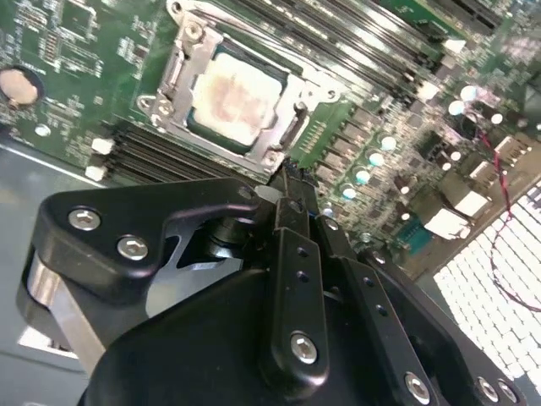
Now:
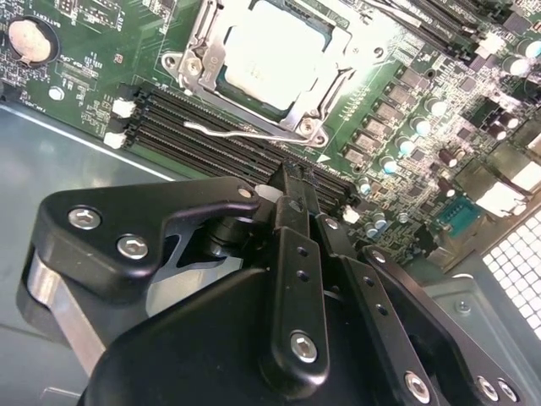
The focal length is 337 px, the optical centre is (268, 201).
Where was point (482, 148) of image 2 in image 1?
[433, 175]
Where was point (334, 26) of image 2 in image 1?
[288, 73]
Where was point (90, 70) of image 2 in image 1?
[73, 110]
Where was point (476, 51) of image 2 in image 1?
[415, 96]
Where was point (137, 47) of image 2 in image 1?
[114, 91]
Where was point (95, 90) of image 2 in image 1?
[78, 127]
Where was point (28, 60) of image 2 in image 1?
[16, 103]
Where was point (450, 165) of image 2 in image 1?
[403, 192]
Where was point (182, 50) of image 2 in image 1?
[154, 93]
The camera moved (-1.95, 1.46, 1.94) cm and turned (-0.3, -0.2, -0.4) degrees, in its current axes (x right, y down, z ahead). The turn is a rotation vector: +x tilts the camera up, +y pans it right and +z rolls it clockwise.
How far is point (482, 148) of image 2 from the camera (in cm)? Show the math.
Same point in image 1: (433, 175)
Lens distortion: small
Without the rotation = (433, 175) rotated by (0.3, 0.2, 0.4) degrees = (435, 174)
Disparity in x = 435 - 482 = -47 px
Pixels from centre = 435 - 268 = 167 px
Depth = (focal length · move right - pixels from centre · move ahead) / disparity = (337 · (-1.95) - 167 · 1.94) / (-47) = (-657.15 - 323.98) / (-47) = -981.13 / (-47) = 20.9 cm
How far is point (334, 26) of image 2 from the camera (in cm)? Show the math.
Same point in image 1: (288, 73)
Lens distortion: small
Without the rotation = (288, 73) rotated by (0.3, 0.2, 0.4) degrees = (290, 71)
Disparity in y = 71 - 26 = 45 px
Pixels from centre = 71 - 201 = -130 px
Depth = (focal length · move down - pixels from centre · move ahead) / disparity = (337 · 1.46 - (-130) · 1.94) / 45 = (492.02 - (-252.2)) / 45 = 744.22 / 45 = 16.5 cm
